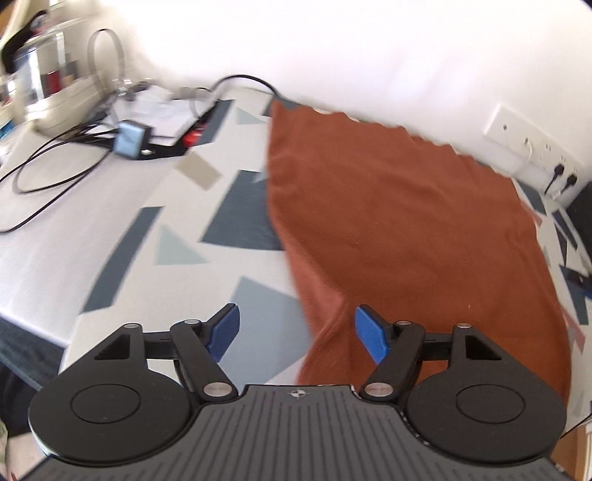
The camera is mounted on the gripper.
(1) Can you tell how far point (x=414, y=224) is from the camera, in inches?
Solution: 13.1 in.
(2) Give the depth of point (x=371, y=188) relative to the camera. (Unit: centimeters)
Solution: 35.9 cm.
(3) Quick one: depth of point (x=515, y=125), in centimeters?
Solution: 44.1 cm.
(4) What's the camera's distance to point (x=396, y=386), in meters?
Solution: 0.061 m.
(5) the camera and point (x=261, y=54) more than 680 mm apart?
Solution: No.
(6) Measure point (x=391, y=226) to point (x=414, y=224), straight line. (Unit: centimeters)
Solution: 3.7 cm.
